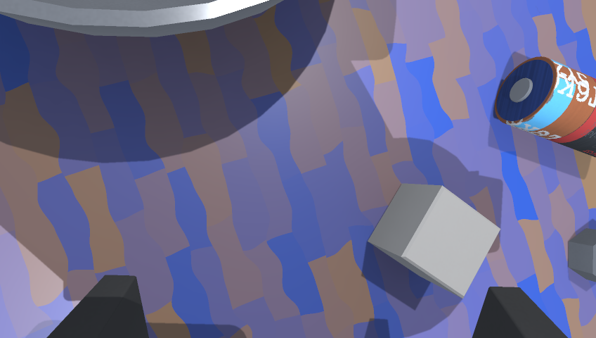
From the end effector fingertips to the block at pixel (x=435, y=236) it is 4.8 cm.
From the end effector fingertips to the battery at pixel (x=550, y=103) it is 10.7 cm.
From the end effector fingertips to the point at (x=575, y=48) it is 16.2 cm.
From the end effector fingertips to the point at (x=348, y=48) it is 9.3 cm.
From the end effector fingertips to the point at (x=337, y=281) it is 4.6 cm.
